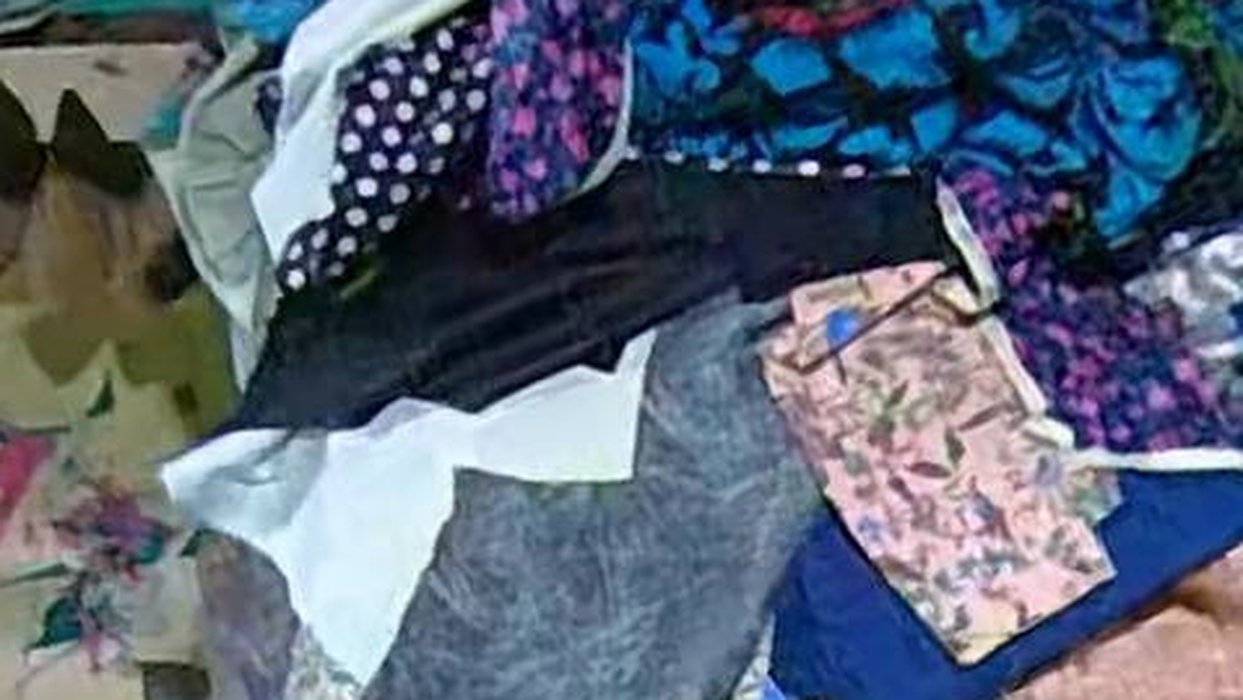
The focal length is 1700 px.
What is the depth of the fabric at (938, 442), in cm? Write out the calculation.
Edge pixels: (810, 285), (1056, 614)
Real size: about 20.7 cm
Size in the image = sqrt((1056 - 810)^2 + (614 - 285)^2) = 411 px
Depth = focal length * real size / size in the image = 1700 * 20.7 / 411 = 85.6 cm
